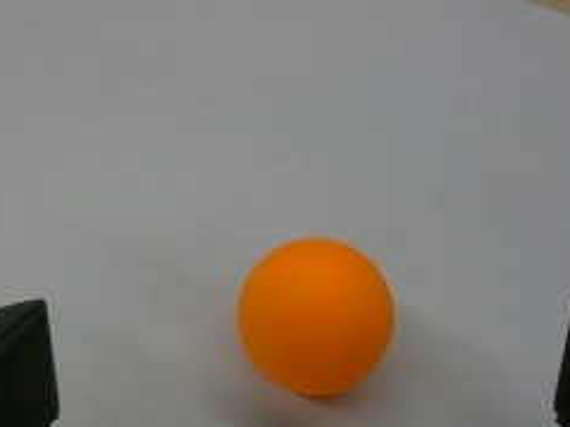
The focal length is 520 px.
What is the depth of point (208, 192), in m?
0.187
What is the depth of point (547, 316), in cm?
16.4
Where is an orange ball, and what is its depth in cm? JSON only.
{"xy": [316, 294], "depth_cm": 11.7}
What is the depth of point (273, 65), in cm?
22.9
